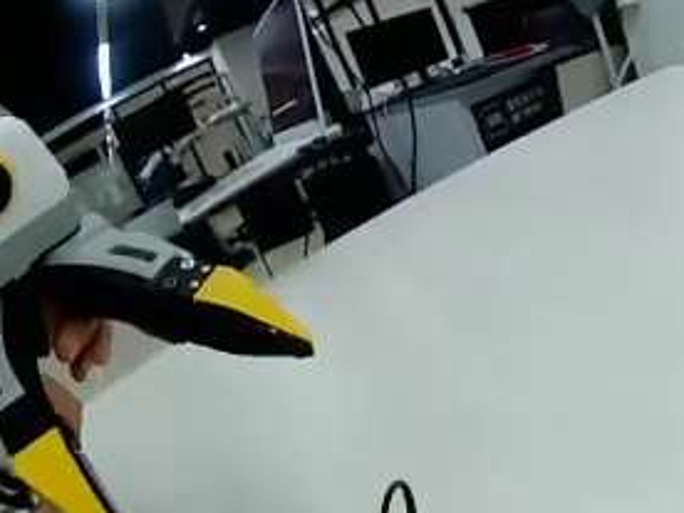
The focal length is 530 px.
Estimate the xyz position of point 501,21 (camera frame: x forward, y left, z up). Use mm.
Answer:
(3230, -1045, 1637)

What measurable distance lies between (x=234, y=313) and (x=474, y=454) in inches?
5.07

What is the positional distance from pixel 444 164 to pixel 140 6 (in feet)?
12.138

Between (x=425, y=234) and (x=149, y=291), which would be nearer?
(x=149, y=291)

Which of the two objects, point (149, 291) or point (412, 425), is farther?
point (412, 425)

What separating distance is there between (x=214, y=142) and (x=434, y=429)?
4.782 meters

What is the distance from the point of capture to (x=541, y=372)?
0.835 feet

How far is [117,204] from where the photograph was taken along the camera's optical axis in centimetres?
481.0

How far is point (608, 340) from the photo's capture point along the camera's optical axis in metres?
0.252

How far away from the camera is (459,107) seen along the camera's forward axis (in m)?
2.082

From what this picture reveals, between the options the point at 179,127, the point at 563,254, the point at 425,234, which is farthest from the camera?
the point at 179,127

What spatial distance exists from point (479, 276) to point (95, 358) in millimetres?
275

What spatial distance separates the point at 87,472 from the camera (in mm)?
146

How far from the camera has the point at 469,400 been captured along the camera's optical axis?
10.29 inches

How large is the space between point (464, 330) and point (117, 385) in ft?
1.306

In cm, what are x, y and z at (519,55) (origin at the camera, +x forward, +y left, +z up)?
(224.8, -80.4, 96.1)

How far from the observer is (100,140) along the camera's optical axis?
515.5 centimetres

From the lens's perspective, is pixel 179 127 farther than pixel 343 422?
Yes

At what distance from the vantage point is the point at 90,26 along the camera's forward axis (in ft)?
13.531

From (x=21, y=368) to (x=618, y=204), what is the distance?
1.409ft

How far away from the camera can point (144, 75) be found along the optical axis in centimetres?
543.5

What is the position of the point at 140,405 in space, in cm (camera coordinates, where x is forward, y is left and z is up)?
(45.4, 19.2, -13.4)

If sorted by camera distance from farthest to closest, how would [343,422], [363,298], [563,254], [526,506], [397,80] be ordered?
[397,80], [363,298], [563,254], [343,422], [526,506]
